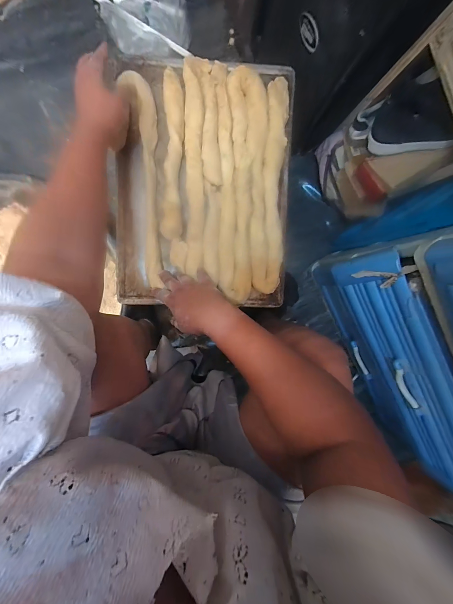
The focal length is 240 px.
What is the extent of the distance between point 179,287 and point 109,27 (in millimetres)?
793

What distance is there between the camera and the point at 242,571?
0.515ft

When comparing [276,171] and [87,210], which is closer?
[87,210]

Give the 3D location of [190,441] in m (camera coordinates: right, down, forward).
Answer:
(-0.069, 0.264, 0.449)

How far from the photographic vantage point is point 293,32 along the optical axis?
1.809 ft

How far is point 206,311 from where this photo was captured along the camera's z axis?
31.6 centimetres

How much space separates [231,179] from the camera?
43.5 centimetres

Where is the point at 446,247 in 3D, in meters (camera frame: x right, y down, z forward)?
(0.307, -0.076, 0.330)

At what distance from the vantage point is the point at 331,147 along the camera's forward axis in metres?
0.645

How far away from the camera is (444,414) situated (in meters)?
0.453

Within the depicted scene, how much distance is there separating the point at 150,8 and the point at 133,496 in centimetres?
105.1

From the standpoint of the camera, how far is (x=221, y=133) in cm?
42.8

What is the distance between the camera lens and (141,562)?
14.6cm

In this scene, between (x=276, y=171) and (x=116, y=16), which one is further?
(x=116, y=16)

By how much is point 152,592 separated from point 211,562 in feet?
0.163

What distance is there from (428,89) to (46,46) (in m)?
0.961

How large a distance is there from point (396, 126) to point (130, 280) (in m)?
0.616

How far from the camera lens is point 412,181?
511 mm

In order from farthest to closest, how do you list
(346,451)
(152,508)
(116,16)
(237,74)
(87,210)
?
(116,16) > (237,74) > (87,210) > (346,451) > (152,508)

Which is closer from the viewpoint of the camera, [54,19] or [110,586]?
[110,586]

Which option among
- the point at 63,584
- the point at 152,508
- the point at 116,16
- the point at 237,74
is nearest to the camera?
the point at 63,584

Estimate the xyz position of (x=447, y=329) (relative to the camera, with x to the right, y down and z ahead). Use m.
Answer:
(0.346, 0.044, 0.370)

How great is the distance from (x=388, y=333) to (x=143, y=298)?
50.6 cm
